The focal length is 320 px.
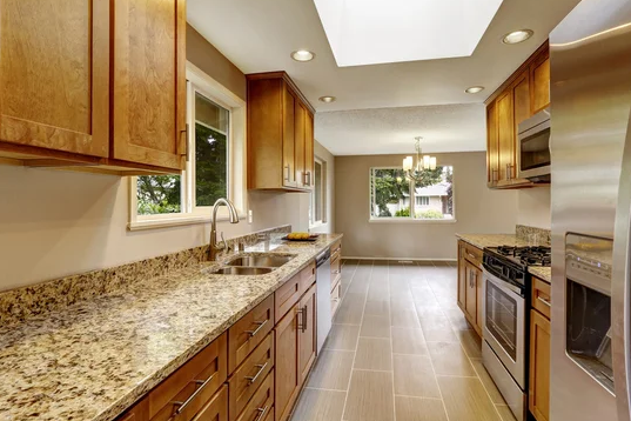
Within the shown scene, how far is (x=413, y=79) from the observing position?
2.78 meters

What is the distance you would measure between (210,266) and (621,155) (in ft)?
6.31

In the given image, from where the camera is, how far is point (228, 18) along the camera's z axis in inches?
74.6

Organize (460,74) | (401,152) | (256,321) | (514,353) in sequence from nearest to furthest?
(256,321)
(514,353)
(460,74)
(401,152)

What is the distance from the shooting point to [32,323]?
1.06 meters

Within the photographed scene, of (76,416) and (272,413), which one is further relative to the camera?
(272,413)

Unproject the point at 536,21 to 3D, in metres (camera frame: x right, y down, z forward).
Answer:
(1.34, -1.14, 1.89)

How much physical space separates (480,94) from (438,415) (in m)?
2.86

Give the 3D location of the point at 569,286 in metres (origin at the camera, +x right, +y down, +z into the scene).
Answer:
(0.76, 0.23, 0.95)

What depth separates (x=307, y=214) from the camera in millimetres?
5289

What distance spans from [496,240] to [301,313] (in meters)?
2.23

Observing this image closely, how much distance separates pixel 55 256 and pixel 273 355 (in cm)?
102

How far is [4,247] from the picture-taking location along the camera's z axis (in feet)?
3.51

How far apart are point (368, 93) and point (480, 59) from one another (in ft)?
3.48

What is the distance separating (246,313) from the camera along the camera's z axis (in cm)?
128

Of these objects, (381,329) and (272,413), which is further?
(381,329)

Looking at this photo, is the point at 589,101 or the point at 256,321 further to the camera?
the point at 256,321

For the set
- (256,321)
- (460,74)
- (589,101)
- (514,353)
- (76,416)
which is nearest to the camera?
(76,416)

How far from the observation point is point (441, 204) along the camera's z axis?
7.31 metres

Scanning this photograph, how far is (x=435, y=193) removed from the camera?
24.0ft

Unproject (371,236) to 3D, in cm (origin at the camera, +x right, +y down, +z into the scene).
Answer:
(133, 61, 750)

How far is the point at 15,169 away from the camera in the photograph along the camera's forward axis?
1100 mm

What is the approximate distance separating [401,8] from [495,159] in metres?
1.75
